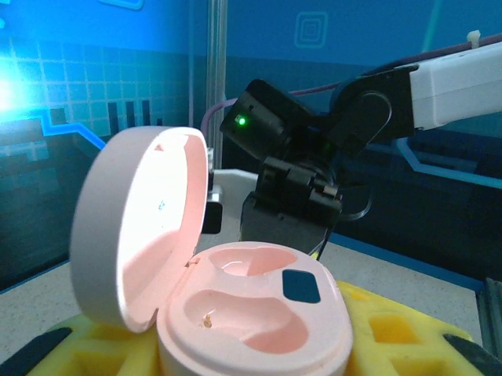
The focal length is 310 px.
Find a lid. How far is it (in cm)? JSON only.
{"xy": [138, 218], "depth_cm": 7.1}
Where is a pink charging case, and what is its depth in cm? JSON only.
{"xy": [236, 309], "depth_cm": 6.4}
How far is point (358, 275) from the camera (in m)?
0.62
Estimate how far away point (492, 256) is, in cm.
62.5
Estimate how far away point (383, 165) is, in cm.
69.2
